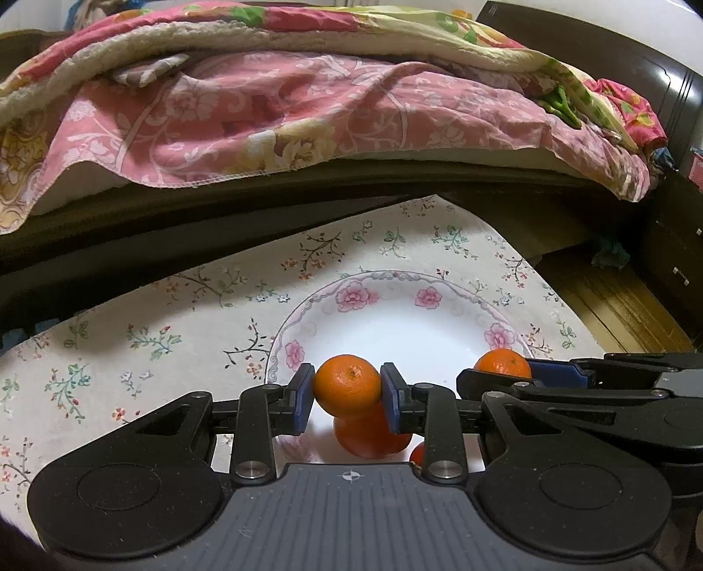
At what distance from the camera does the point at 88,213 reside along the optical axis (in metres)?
0.197

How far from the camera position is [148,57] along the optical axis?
0.515ft

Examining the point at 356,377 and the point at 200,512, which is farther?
the point at 356,377

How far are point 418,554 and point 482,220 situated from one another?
430 mm

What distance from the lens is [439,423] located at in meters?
0.081

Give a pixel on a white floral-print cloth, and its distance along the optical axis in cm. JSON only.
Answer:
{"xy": [175, 316], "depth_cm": 23.0}

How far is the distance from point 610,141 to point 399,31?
2.123ft

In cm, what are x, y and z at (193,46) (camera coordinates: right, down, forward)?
(-11.9, -19.0, 17.3)

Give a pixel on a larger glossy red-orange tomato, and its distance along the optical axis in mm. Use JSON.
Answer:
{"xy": [374, 434], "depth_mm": 152}

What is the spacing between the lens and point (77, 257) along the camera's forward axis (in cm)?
19.6

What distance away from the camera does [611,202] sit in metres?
0.632

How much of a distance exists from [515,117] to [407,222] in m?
0.207

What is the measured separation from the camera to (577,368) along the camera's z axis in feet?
0.469

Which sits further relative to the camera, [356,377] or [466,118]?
[466,118]

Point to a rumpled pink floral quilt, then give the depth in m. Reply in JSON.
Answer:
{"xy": [286, 118], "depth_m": 0.224}

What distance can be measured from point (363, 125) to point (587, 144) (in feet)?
1.555

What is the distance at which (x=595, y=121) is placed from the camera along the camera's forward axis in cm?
52.9

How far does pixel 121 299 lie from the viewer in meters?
0.223

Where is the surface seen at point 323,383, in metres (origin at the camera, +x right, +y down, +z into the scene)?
(-0.012, 0.038, 0.139)

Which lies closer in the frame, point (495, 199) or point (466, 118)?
point (466, 118)
